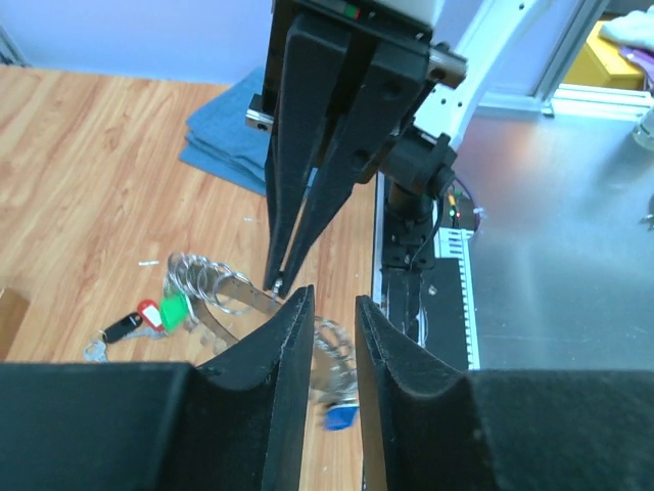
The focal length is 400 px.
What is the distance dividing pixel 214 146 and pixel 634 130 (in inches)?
28.20

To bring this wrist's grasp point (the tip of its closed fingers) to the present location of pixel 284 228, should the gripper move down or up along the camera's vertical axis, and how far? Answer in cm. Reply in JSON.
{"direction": "up", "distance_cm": 2.8}

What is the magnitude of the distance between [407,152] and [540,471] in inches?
17.75

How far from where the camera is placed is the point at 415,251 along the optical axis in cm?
53.9

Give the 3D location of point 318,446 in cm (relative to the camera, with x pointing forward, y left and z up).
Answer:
(41.8, 1.6, -20.8)

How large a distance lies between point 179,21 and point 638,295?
32.90 inches

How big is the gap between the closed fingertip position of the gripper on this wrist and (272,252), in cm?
5.1

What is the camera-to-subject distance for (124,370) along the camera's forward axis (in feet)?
0.11

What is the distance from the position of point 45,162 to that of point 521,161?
75.6 cm

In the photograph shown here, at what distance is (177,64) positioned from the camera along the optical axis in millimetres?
763

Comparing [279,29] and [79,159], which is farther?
[79,159]

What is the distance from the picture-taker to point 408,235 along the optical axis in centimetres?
55.2

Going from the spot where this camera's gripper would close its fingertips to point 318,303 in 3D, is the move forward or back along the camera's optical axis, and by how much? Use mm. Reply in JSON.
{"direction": "forward", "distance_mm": 355}

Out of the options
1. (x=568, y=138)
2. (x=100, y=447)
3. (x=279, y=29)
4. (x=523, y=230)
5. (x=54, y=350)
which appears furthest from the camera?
(x=568, y=138)

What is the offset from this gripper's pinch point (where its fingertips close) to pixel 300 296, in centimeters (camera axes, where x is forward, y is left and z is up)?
(-1.6, 1.0, 0.3)

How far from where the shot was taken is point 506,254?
553 mm

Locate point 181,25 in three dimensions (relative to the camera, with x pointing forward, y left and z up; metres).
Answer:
(0.698, 0.269, 0.396)

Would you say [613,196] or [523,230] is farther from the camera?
[613,196]

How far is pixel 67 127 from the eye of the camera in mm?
652

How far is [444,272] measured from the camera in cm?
53.2

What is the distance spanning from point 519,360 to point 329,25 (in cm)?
45.4

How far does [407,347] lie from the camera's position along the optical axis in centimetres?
9.1

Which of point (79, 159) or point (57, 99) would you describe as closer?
point (79, 159)

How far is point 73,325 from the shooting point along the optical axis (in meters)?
0.47

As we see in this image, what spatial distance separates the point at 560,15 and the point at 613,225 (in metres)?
0.34

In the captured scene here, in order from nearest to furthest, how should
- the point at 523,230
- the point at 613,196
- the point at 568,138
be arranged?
the point at 523,230 < the point at 613,196 < the point at 568,138

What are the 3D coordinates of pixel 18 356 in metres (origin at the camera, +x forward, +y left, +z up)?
(0.453, 0.362, -0.123)
